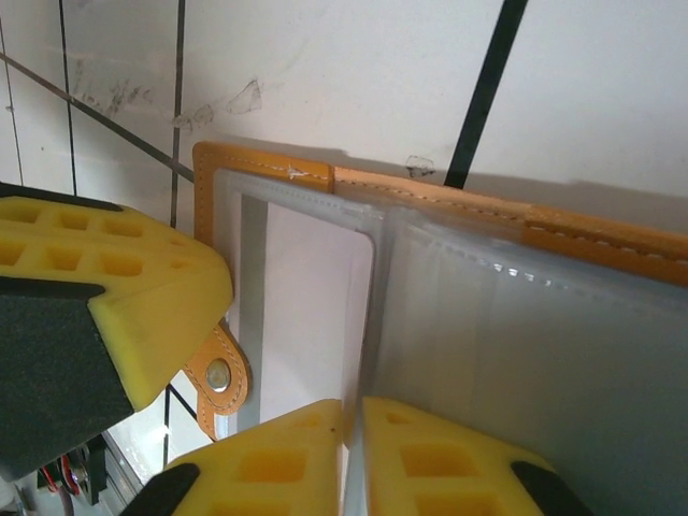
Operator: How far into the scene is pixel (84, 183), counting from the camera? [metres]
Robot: Approx. 0.206 m.
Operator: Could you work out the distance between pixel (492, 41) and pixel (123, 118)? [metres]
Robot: Approx. 0.147 m.
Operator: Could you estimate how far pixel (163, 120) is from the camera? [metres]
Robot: Approx. 0.143 m.
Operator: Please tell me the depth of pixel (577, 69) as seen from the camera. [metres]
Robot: Approx. 0.062 m.
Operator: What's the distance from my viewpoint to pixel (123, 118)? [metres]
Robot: Approx. 0.164 m.
